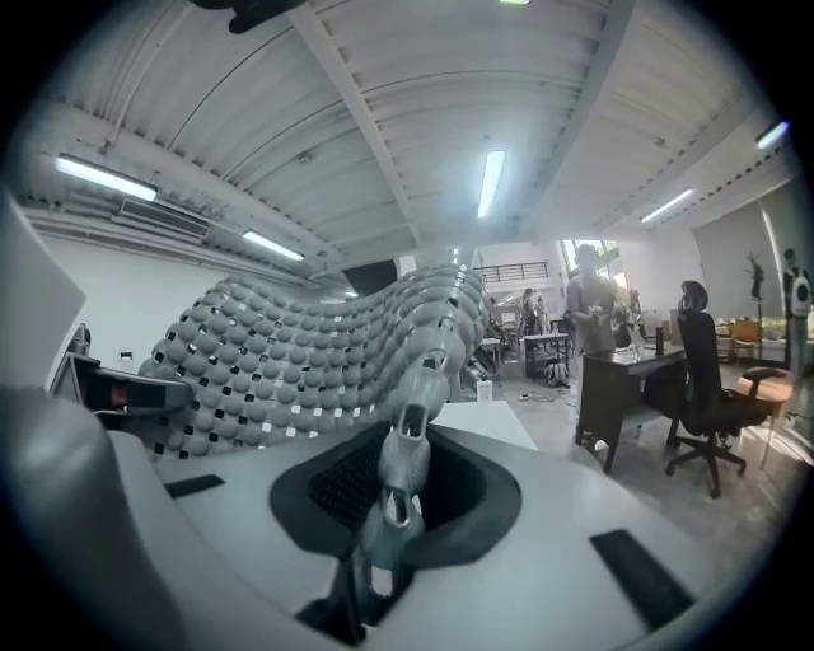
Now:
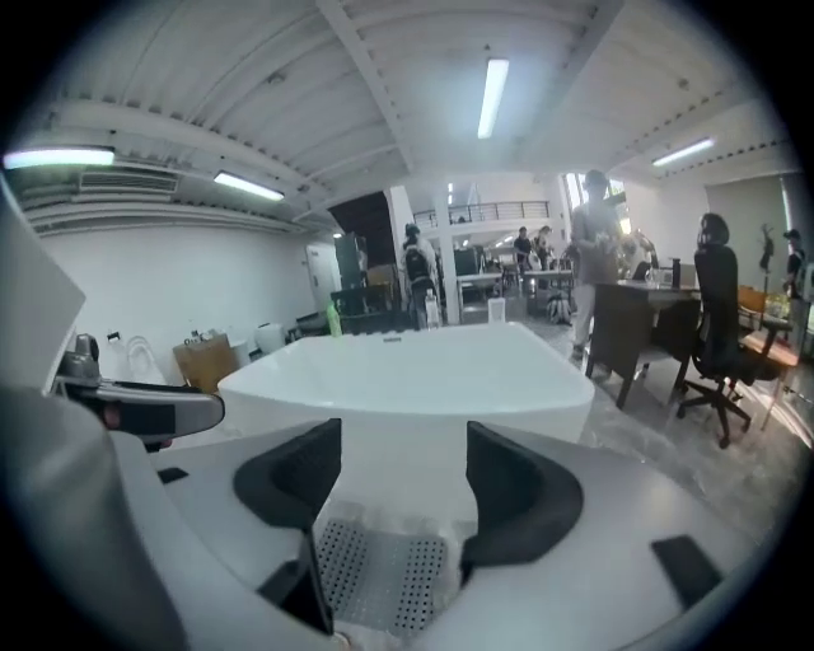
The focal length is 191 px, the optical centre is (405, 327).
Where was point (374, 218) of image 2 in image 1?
[383, 281]
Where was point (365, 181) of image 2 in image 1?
[378, 250]
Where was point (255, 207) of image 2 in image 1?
[276, 261]
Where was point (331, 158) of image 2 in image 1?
[348, 228]
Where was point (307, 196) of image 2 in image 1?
[324, 259]
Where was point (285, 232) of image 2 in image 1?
[301, 286]
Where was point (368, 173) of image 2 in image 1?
[380, 243]
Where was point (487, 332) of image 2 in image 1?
[475, 412]
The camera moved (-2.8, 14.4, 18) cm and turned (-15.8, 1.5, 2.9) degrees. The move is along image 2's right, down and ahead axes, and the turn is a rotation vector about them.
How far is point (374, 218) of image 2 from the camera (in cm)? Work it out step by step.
Same point in image 1: (383, 281)
Lens distortion: too large to triangulate
Depth ≈ 370.3 cm
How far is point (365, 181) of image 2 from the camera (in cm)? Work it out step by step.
Same point in image 1: (378, 250)
Lens distortion: too large to triangulate
Depth ≈ 282.9 cm
